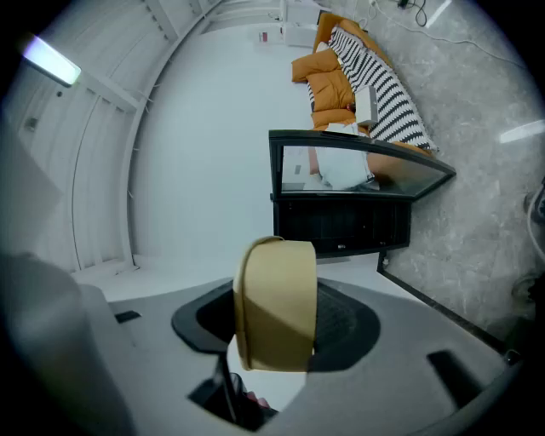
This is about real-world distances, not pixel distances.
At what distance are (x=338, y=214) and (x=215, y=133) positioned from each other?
136.9 centimetres

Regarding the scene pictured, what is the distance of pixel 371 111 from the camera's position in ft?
1.79

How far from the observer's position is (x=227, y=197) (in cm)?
108.8

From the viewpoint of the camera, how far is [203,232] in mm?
1103

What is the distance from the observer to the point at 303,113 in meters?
1.04

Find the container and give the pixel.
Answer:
(277, 307)

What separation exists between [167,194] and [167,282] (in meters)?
0.92

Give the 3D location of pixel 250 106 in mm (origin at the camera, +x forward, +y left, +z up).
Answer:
(1046, 231, 1110)

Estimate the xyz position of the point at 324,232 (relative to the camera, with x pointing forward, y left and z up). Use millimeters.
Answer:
(1022, -415, -127)

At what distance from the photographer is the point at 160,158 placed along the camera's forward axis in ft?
3.53

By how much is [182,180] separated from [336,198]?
133.6 cm

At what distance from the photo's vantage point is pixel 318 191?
65.6cm

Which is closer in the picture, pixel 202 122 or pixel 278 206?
pixel 278 206

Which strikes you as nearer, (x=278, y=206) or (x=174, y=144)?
(x=278, y=206)

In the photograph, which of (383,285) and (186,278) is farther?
(186,278)

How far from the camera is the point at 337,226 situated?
40.09 inches

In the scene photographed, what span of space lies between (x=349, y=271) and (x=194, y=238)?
1469mm

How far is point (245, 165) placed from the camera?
1.07 m
